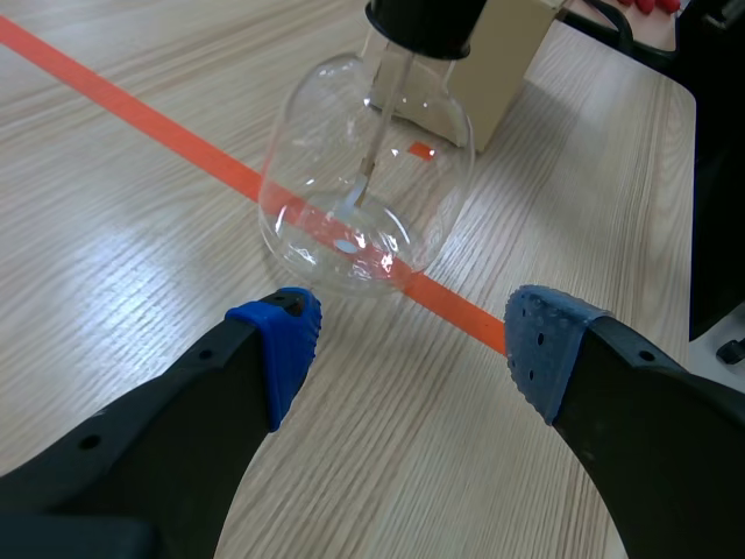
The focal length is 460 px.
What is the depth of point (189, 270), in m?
0.212
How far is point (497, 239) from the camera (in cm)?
28.7
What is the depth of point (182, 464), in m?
0.080
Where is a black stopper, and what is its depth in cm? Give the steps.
Position in the image: (431, 28)
Edge pixels: (377, 29), (473, 29)
Apparent size = 473 - 377 = 96 px
Physical size ≈ 3.2 cm
Distance = focal length · physical size / apparent size = 460 · 3.2 / 96 = 15.3 cm
